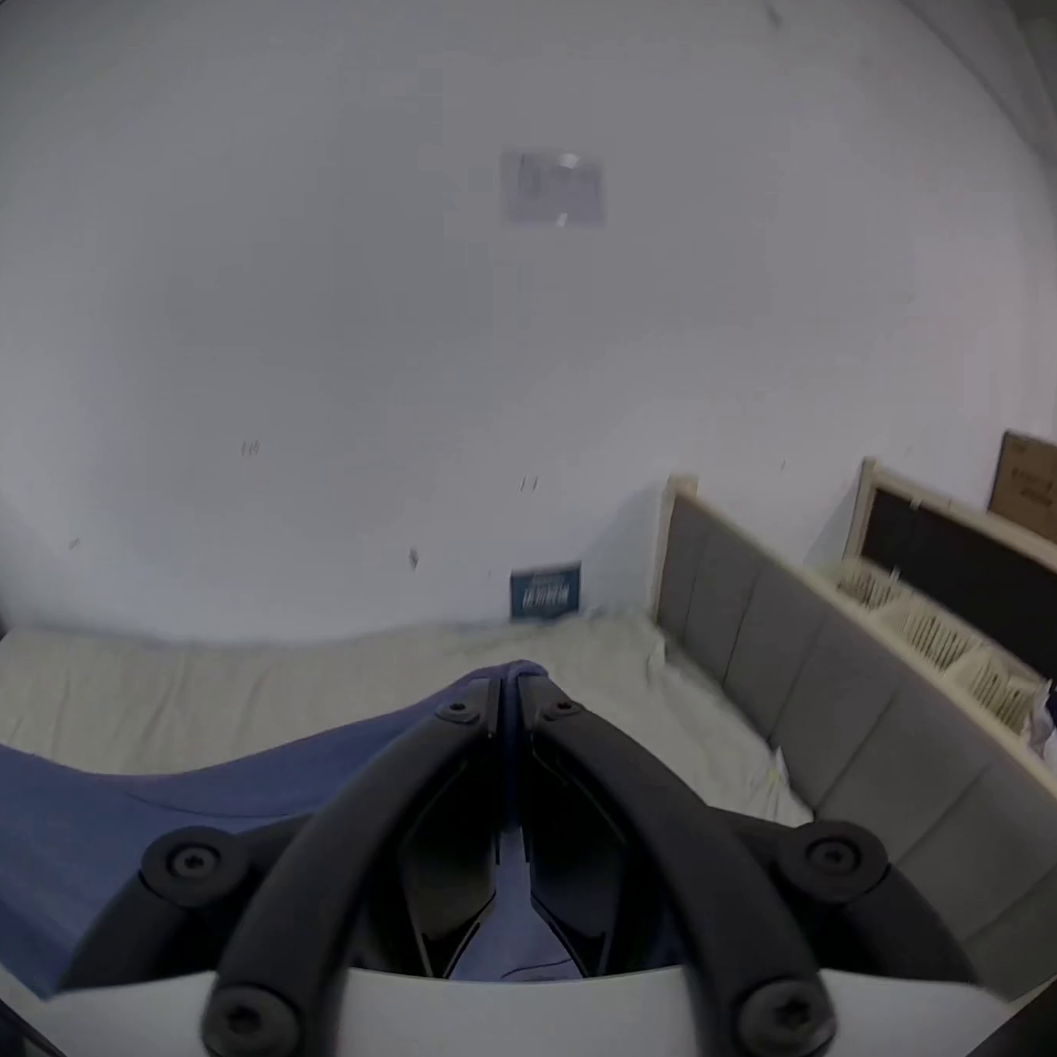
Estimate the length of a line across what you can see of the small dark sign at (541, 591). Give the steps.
Physical size ≈ 17.3 cm
Endpoints: (510, 593), (578, 590)
Size in pixels = sqrt((578 - 510)^2 + (593 - 590)^2) = 68 px
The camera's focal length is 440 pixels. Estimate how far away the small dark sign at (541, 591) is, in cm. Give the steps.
Depth = focal length * physical size / size in pixels = 440 * 17.3 / 68 = 111.9 cm
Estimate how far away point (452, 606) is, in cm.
103.2
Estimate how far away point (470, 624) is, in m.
1.025
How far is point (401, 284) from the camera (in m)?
0.795
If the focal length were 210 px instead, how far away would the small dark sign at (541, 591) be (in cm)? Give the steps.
Depth = focal length * physical size / size in pixels = 210 * 17.3 / 68 = 53.4 cm
